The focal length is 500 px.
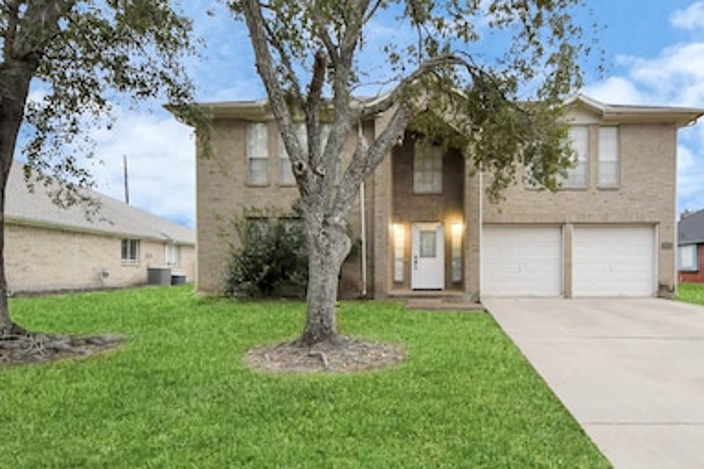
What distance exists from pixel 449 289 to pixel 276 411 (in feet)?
34.9

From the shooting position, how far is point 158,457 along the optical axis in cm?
363

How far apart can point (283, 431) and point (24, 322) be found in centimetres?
903

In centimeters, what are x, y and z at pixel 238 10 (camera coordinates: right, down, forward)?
(-168, -347, 841)

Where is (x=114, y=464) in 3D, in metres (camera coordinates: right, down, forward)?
(-1.58, 1.58, 3.59)

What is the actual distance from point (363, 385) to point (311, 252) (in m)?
2.37

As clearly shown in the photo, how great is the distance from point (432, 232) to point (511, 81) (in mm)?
6929

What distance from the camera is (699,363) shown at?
5745 millimetres

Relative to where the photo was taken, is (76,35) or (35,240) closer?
(76,35)

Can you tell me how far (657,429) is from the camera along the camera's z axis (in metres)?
3.66

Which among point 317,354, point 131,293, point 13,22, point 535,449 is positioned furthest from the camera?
point 131,293

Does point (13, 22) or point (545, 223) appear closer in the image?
point (13, 22)

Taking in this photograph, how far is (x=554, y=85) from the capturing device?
798 centimetres

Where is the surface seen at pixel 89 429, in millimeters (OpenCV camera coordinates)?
(-2082, 1595, 4317)

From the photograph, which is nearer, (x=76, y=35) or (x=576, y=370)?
(x=576, y=370)

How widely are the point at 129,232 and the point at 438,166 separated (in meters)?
16.1

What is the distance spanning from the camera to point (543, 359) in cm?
616

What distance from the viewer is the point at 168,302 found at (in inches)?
551

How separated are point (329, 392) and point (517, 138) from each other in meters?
5.51

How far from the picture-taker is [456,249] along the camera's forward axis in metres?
14.5

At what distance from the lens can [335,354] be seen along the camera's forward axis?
6.55 meters

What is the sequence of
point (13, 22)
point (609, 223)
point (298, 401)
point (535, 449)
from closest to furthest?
point (535, 449)
point (298, 401)
point (13, 22)
point (609, 223)

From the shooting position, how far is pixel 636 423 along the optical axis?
12.5ft
